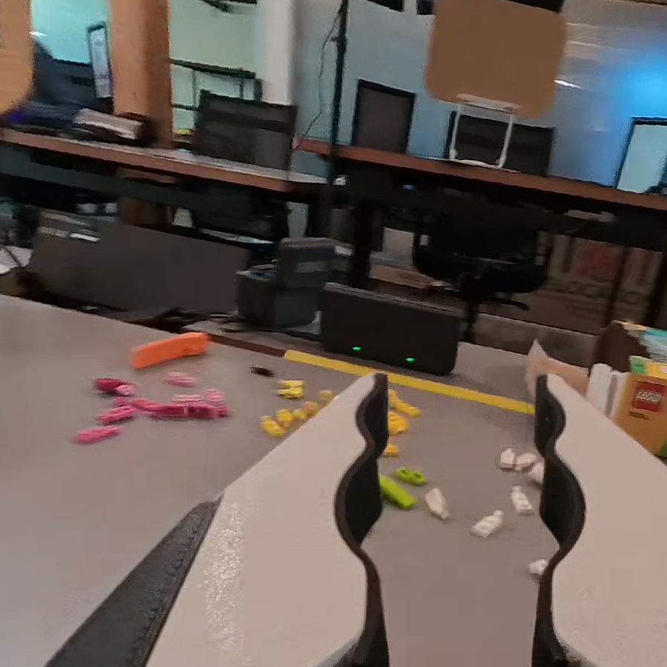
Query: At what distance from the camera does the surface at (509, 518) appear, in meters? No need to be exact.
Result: roughly 0.30 m
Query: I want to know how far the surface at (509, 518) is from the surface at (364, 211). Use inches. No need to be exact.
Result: roughly 75 in
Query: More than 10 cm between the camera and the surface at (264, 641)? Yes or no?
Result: no
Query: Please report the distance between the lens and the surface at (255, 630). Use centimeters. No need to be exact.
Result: roughly 7 cm
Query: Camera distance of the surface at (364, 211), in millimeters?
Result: roughly 2132 mm
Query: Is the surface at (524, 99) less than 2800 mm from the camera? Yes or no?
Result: yes
